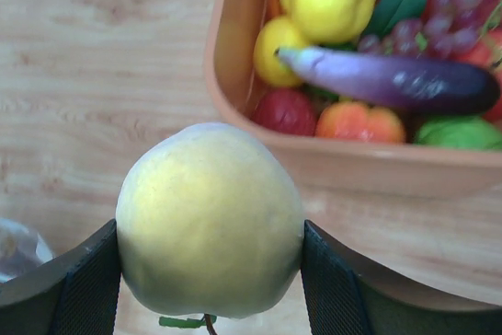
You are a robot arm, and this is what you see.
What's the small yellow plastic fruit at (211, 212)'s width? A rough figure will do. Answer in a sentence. The width across the small yellow plastic fruit at (211, 212) works out to 0.07 m.
